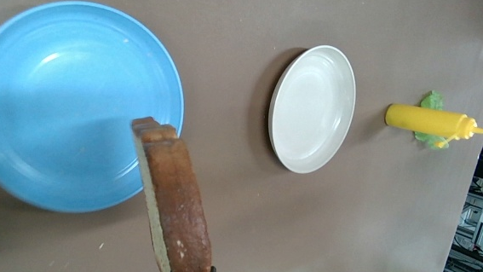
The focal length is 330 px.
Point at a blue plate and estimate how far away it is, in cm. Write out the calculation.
Location: (58, 83)
Endpoints: (11, 192), (129, 16)
Apparent span = sqrt((129 - 11)^2 + (192 - 16)^2) = 212 px
Actual span: about 19.7 cm
Distance = focal length * actual span / apparent span = 330 * 19.7 / 212 = 30.7 cm
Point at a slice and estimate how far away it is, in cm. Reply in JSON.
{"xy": [181, 242], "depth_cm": 13.5}
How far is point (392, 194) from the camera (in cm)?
84.1
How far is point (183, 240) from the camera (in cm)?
13.6
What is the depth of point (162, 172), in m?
0.144
